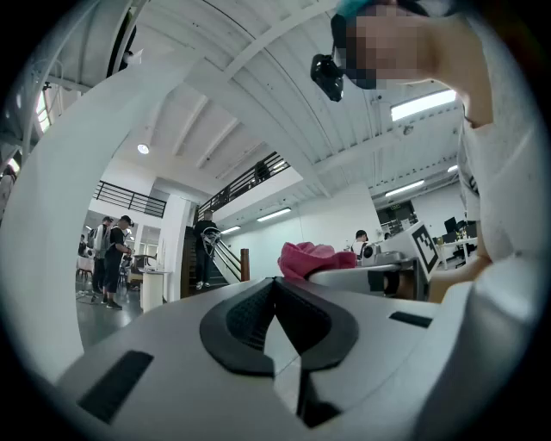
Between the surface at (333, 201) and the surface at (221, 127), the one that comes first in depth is the surface at (333, 201).
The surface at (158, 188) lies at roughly five hundred sixty-nine centimetres from the camera.
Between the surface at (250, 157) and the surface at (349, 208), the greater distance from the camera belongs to the surface at (250, 157).
